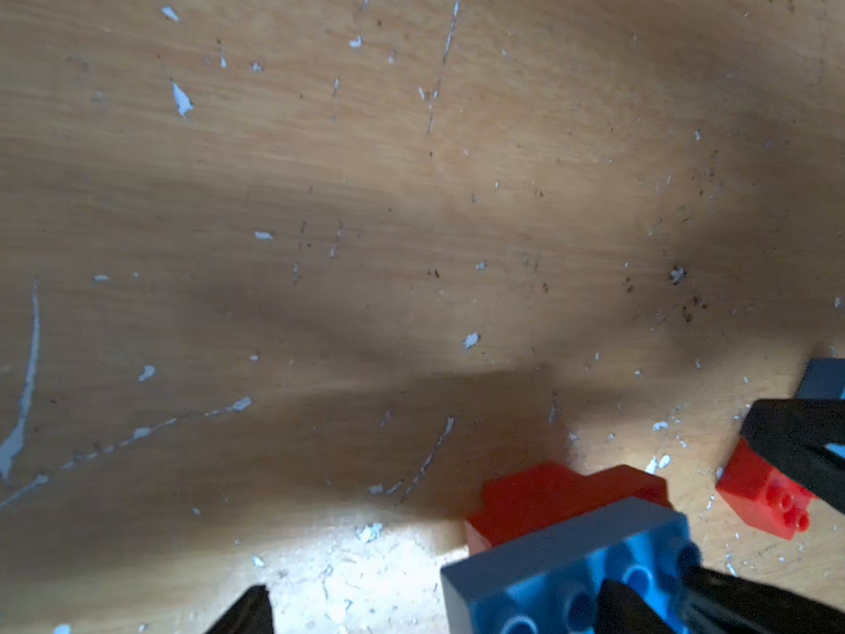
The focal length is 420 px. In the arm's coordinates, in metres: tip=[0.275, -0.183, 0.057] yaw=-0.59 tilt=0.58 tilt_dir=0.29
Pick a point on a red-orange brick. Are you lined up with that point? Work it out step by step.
Red-orange brick: at (764, 499)
Going straight down, the gripper lands at: (369, 522)
Gap right in the image ≈ 0.169 m
Gap up in the image ≈ -0.008 m (measured parallel to the ground, though from here the point appears above the landing spot)
Image right, in the arm's axes = (cos(yaw), sin(yaw)) = (cos(-0.59), sin(-0.59)) = (0.831, -0.556)
Image up, in the arm's axes = (-sin(yaw), cos(yaw)) = (0.556, 0.831)
Move = gap right × image right + gap up × image up = 0.169 × (0.831, -0.556) + (-0.008) × (0.556, 0.831) = (0.136, -0.101) m
New position = tip + move = (0.275, -0.183) + (0.136, -0.101) = (0.411, -0.284) m
Distance to move = √(0.136² + (-0.101)²) = 0.169 m
Lined up (within 0.02 m)? 0.169 ≥ 0.02, so no
